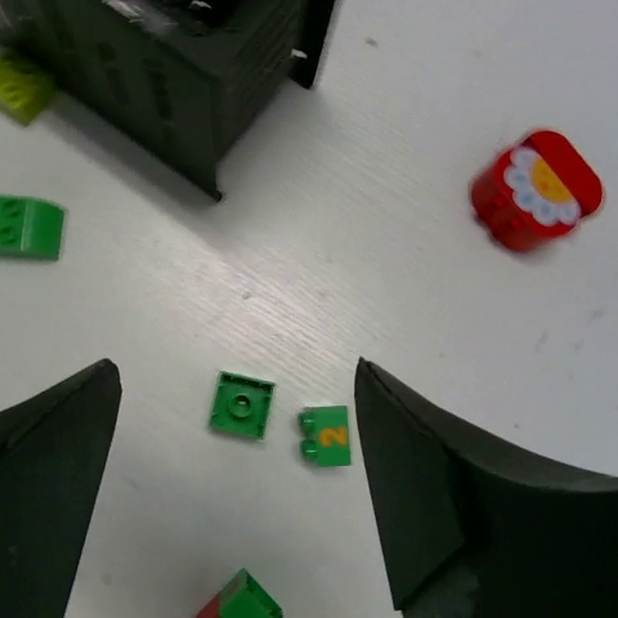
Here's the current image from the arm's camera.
Between the yellow-green lego at (17, 84) and the small green lego at (8, 225), which sits farther from the robot's fingertips? Answer: The yellow-green lego
In the frame, are the gripper jaws left or right of the red lego at (541, 187)? Answer: Left
Looking at this image, if the gripper moves 300 mm forward, will the fingertips stop short of the red lego at (541, 187)? (Y/N) Answer: N
Taking the red lego at (541, 187) as the starting point, is the yellow-green lego at (17, 84) up or down in the frame? Answer: Up
